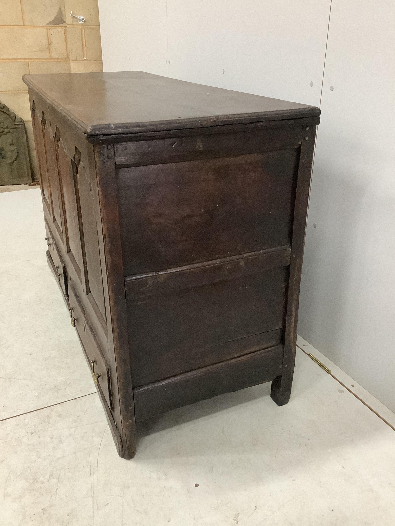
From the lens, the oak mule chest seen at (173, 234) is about 5.8 ft away.
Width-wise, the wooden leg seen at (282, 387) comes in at 0.2 ft.
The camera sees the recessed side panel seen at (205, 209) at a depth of 5.9 ft.
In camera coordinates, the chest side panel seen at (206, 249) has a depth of 6.0 ft.
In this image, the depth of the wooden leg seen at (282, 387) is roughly 7.0 ft.
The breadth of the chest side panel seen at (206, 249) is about 1.5 ft.
